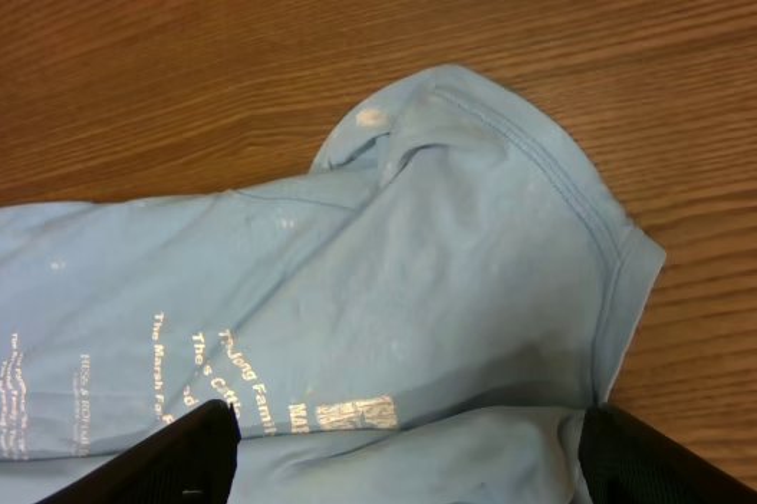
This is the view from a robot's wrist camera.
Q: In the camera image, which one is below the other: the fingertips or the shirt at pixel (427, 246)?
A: The fingertips
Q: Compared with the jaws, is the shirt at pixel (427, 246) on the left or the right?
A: Right
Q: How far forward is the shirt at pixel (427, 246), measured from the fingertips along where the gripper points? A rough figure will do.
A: 7 inches
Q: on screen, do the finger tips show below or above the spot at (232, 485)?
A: Above
